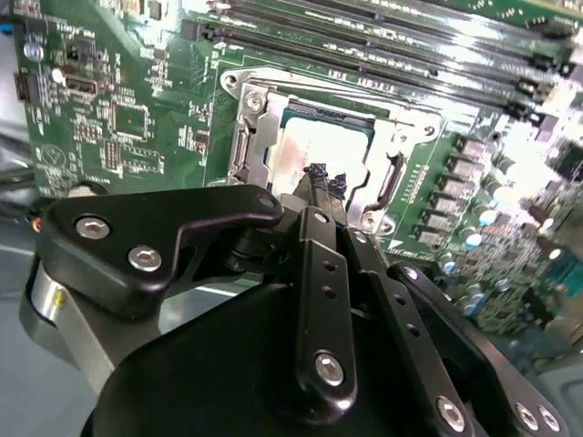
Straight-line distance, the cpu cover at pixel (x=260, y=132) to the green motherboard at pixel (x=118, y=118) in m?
0.069 meters
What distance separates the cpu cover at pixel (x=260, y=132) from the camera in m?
0.166 meters
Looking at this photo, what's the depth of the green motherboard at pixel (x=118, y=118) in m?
0.173 meters
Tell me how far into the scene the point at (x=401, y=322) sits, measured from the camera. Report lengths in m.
0.084 meters
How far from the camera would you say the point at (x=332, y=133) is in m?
0.163 meters
